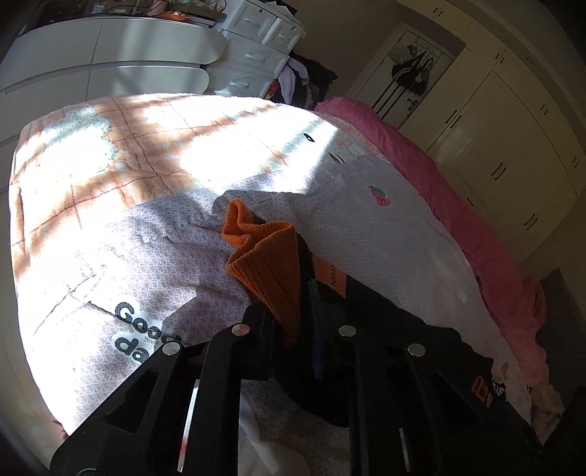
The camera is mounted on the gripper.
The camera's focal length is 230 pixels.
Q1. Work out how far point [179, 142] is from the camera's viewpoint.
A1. I'd say 8.3in.

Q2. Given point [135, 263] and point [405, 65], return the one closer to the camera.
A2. Point [135, 263] is in front.

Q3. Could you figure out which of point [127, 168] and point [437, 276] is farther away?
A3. Point [437, 276].

